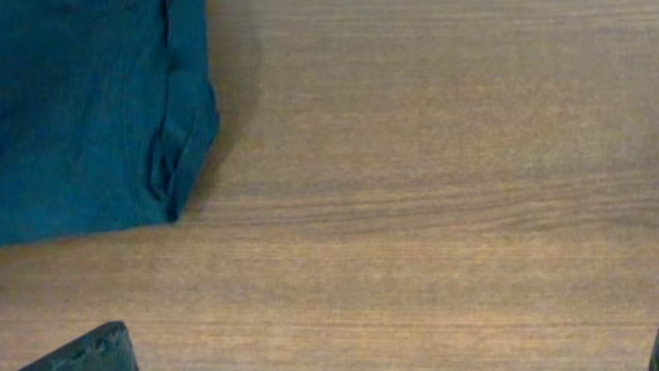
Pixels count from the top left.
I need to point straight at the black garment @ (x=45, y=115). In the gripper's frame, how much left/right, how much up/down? left by 10.2 inches, then down by 2.7 inches
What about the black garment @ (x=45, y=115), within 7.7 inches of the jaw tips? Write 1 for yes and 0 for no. 0
